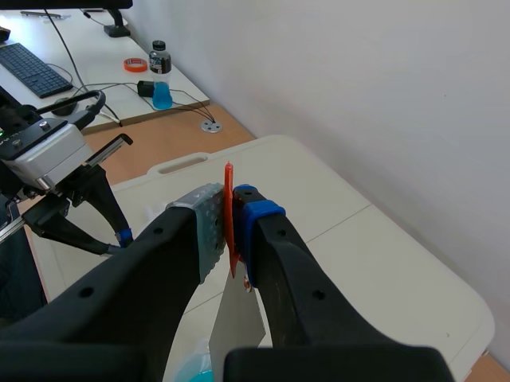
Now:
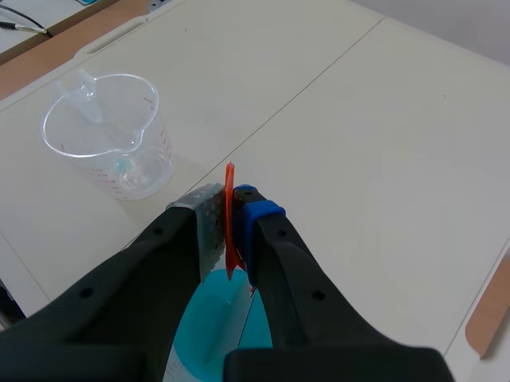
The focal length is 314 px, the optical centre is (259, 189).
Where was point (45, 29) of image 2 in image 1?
[119, 119]
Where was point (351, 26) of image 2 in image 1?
[346, 204]
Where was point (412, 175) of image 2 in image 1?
hidden
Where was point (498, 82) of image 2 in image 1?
[438, 275]
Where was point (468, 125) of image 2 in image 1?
[411, 303]
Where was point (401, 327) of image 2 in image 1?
out of view
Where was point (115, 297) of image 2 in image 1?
on the gripper
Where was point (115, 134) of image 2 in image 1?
hidden
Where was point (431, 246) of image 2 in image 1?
out of view
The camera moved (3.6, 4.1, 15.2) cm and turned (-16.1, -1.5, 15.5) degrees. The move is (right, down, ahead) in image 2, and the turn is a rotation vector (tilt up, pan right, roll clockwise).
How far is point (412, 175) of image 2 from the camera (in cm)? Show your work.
Match in image 1: hidden, so can't triangulate
Depth ~ 31.6 cm
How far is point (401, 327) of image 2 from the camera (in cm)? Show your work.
Match in image 1: out of view, so can't triangulate
Depth ~ 25.0 cm
